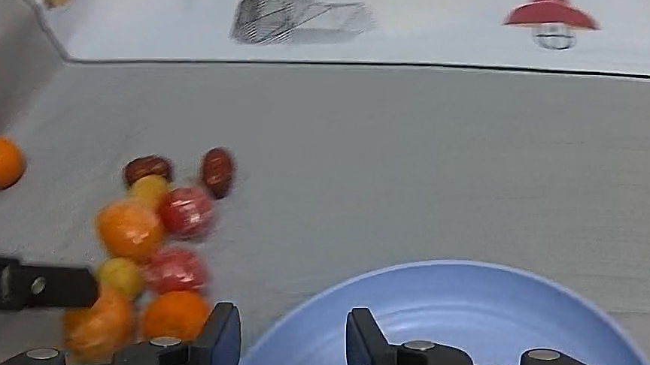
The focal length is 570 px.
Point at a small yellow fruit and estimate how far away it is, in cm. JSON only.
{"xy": [120, 276], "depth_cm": 29.0}
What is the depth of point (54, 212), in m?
0.363
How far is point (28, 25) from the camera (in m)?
0.430
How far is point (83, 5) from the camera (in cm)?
50.5
